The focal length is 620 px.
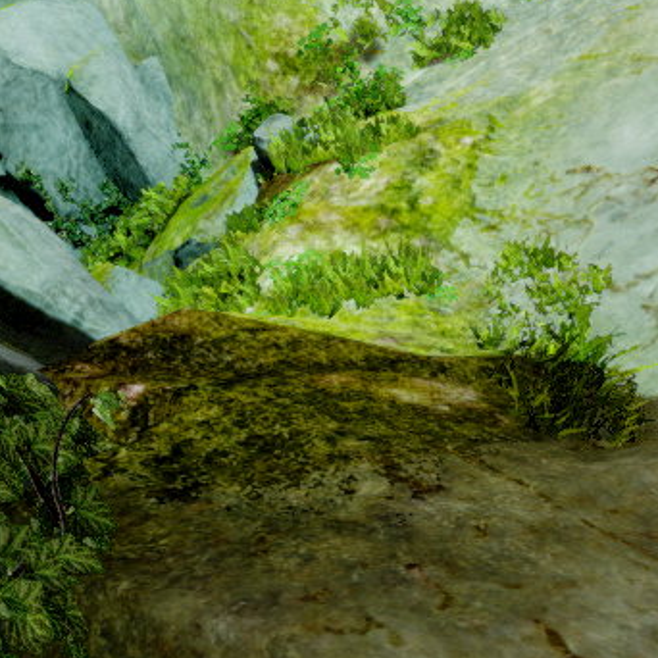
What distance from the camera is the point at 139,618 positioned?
155cm

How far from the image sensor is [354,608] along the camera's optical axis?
1653 millimetres

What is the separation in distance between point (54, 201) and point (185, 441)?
10778 millimetres

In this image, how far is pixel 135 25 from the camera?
11.4 meters

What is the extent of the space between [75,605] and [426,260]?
4418 millimetres

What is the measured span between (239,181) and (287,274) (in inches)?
116

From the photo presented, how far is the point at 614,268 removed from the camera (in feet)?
16.5

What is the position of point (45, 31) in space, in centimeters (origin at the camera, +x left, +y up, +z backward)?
(520, 544, -1065)

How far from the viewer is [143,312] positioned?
7135 millimetres

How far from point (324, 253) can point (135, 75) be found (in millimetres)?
7263

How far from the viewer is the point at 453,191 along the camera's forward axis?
21.4 feet

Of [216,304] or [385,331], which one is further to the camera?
[216,304]

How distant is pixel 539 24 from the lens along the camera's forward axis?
859 centimetres

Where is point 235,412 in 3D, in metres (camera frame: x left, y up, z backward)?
(0.41, -0.35, -2.61)

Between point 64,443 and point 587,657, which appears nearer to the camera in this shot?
point 587,657

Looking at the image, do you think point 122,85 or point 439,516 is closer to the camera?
point 439,516

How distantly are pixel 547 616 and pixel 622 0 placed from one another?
808cm

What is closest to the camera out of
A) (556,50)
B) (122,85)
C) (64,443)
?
(64,443)

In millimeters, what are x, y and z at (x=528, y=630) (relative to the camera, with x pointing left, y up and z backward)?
(-524, -804, -1734)

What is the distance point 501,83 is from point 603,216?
3.28 metres

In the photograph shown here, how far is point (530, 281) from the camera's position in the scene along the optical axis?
548 cm

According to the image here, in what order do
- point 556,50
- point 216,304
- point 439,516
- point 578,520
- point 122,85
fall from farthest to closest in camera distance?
1. point 122,85
2. point 556,50
3. point 216,304
4. point 578,520
5. point 439,516

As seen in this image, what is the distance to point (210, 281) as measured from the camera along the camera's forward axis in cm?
652
